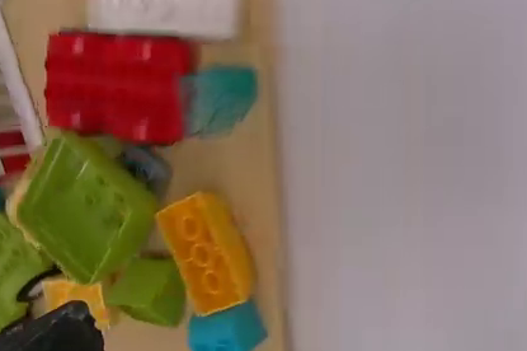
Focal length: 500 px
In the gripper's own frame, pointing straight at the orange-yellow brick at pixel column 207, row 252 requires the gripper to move down.
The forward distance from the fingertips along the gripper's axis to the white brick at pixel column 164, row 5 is 20.8 centimeters.
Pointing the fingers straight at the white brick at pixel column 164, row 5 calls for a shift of 9.2 centimeters to the left and 2.5 centimeters up.
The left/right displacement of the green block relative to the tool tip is 14.4 centimeters to the left.
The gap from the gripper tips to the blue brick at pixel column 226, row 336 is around 19.3 centimeters.
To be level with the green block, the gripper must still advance 17.1 centimeters.
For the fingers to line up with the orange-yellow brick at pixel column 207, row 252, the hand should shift 6.8 centimeters to the left.
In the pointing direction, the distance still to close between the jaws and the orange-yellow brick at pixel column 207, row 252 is 14.8 centimeters.
